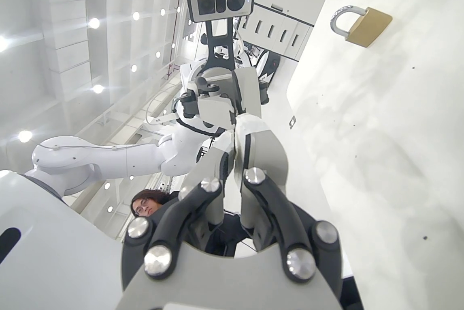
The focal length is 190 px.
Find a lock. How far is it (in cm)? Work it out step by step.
Pixel: (371, 22)
Endpoints: (352, 42), (365, 10)
Apparent size = sqrt((365 - 352)**2 + (42 - 10)**2) = 35 px
Real size ~ 4.0 cm
Distance from the camera = focal length * real size / apparent size = 190 * 4.0 / 35 = 21.7 cm
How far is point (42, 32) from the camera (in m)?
2.843
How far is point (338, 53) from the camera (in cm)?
32.2
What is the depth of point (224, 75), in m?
0.210
